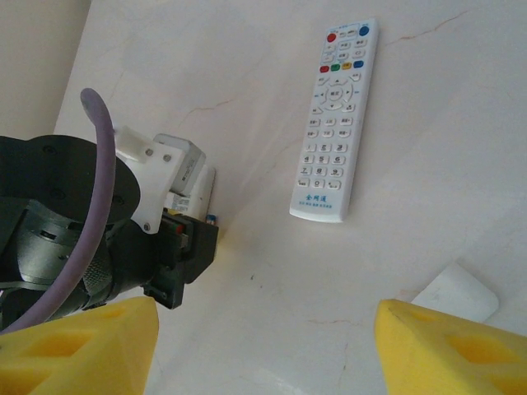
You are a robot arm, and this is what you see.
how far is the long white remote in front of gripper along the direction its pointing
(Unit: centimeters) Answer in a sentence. The fingertips would draw level with the long white remote after a forward move of 20.3 cm.
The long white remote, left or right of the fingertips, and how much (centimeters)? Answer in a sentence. The left/right gap between the gripper fingers and the long white remote measures 5.9 cm right.
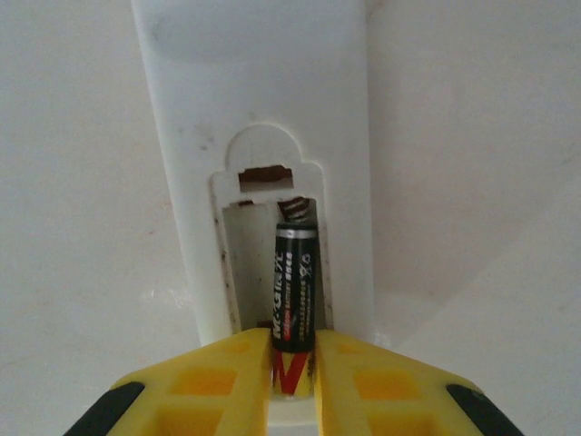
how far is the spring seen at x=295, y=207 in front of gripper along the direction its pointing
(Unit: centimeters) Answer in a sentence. The fingertips would draw level with the spring seen at x=295, y=207 after a forward move of 0.6 cm.
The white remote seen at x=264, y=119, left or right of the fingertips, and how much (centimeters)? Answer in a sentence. The left/right gap between the gripper fingers and the white remote seen at x=264, y=119 measures 0.7 cm left.
